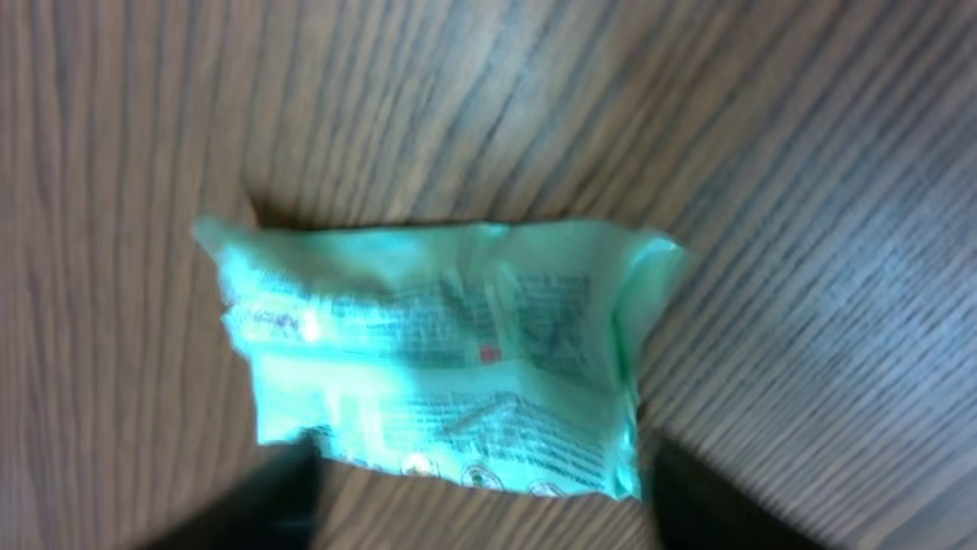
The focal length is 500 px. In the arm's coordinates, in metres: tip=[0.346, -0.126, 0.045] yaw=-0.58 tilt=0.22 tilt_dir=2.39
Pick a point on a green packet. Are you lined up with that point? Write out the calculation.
Green packet: at (435, 341)
Going straight down, the gripper lands at: (519, 339)
Offset right in the image ≈ -0.024 m
Offset up in the image ≈ -0.002 m
Image right, in the arm's axes = (cos(yaw), sin(yaw)) = (cos(-0.58), sin(-0.58)) = (0.836, -0.548)
Image up, in the arm's axes = (-sin(yaw), cos(yaw)) = (0.548, 0.836)
Move = offset right × image right + offset up × image up = -0.024 × (0.836, -0.548) + (-0.002) × (0.548, 0.836) = (-0.021, 0.011) m
Goal = tip + move = (0.346, -0.126) + (-0.021, 0.011) = (0.325, -0.115) m
Distance to move = √((-0.021)² + 0.011²) = 0.024 m
Lined up (within 0.02 m)? 0.024 ≥ 0.02, so no
